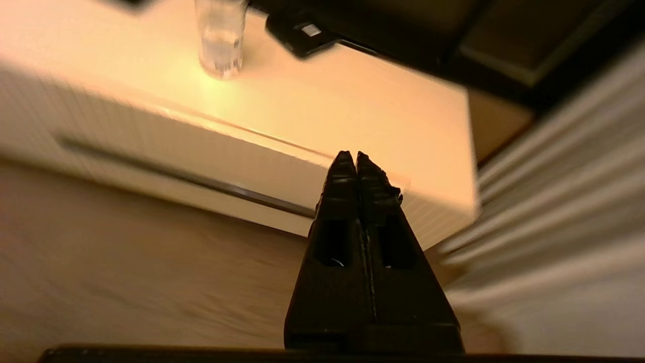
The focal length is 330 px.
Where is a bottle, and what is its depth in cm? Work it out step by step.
Pixel: (213, 59)
Endpoints: (199, 39), (242, 39)
Apparent size = 242 - 199 = 43 px
True size: about 6.2 cm
Depth = focal length * true size / apparent size = 330 * 6.2 / 43 = 47.6 cm
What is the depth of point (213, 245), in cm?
83.8
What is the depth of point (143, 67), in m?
0.514
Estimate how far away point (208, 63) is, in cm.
52.7
